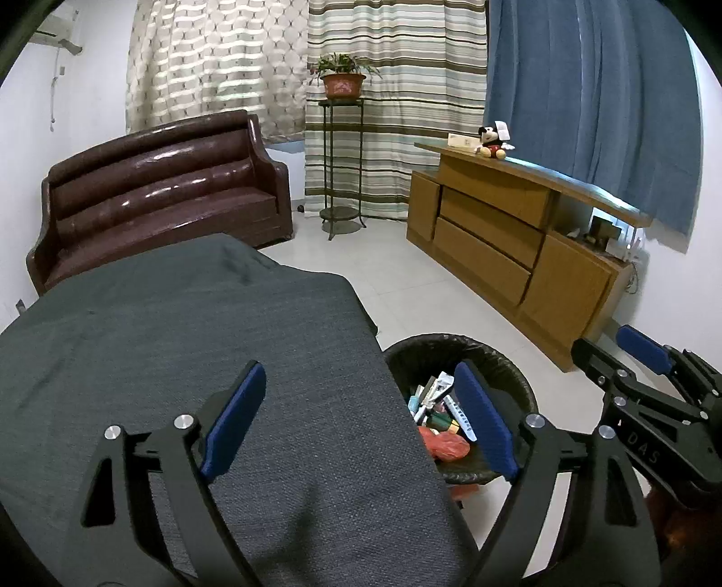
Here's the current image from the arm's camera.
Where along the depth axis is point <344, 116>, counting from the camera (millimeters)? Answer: 1645 mm
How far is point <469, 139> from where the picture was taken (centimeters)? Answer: 118.6 cm
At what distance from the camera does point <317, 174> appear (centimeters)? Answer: 198.0 cm
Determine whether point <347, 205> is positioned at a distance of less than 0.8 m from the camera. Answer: no
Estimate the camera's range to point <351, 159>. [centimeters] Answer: 181.7 cm
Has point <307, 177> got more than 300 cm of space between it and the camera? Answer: no
